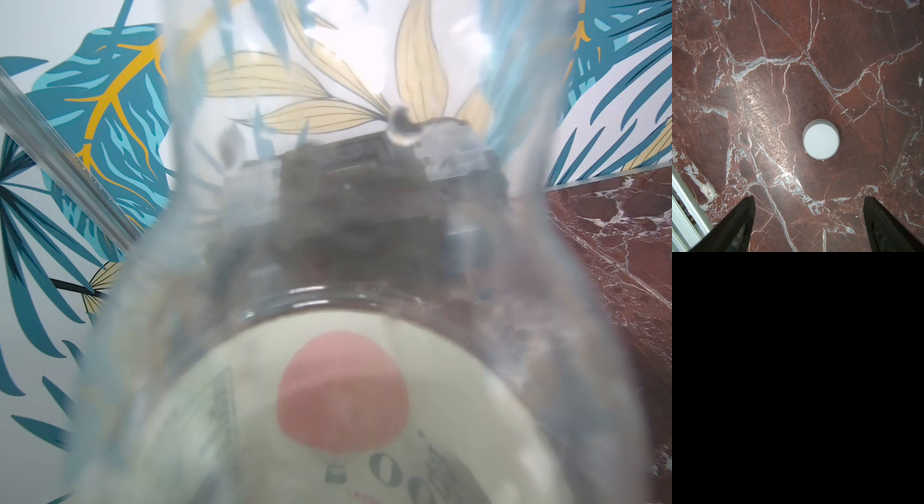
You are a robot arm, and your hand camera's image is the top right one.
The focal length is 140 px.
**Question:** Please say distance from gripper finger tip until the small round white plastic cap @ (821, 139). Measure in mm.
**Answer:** 66

